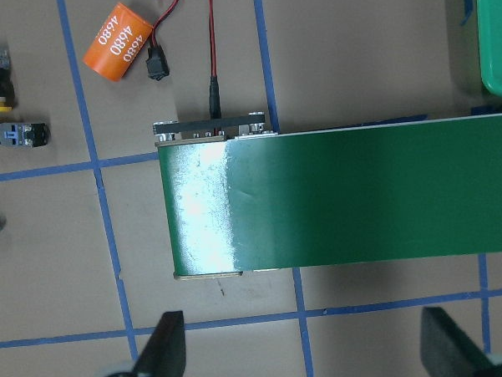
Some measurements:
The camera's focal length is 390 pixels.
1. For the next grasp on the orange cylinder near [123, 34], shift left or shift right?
Left
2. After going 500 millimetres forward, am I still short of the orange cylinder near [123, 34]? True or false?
False
